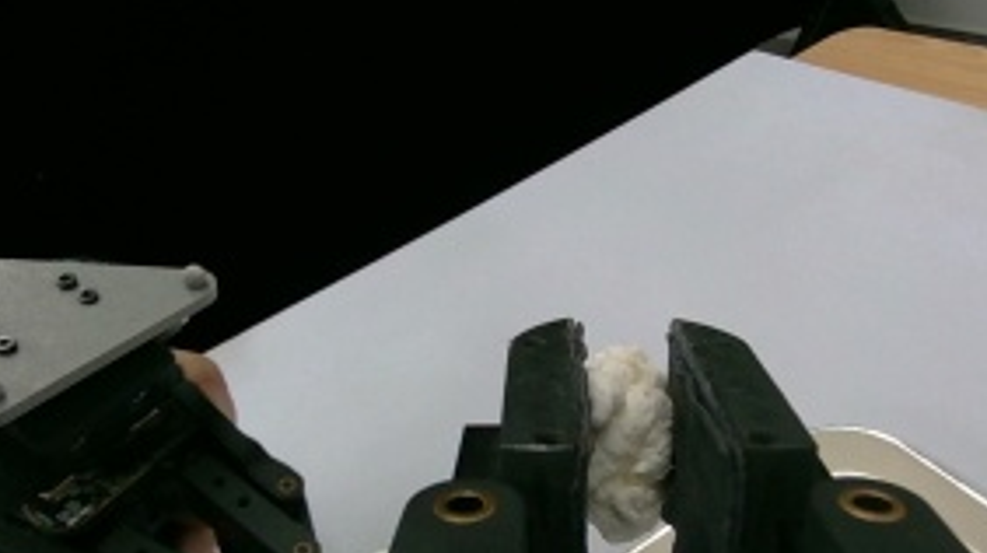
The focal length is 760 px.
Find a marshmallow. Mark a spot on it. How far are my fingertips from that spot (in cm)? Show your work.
Where the fingertips would meet: at (618, 394), depth ≈ 11.2 cm
Marshmallow: at (624, 435), depth ≈ 9.4 cm
Ahead = object depth − fingertip depth = 9.4 − 11.2 = -1.8 cm
Right of the fingertips ≈ -0.1 cm
Down from the fingertips ≈ 0.4 cm
Total distance = √(ahead² + right² + down²) = √((-1.8)² + (-0.1)² + 0.4²) = 1.8 cm
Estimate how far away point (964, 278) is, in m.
0.344
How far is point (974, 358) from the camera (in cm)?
30.8
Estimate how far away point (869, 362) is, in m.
0.325
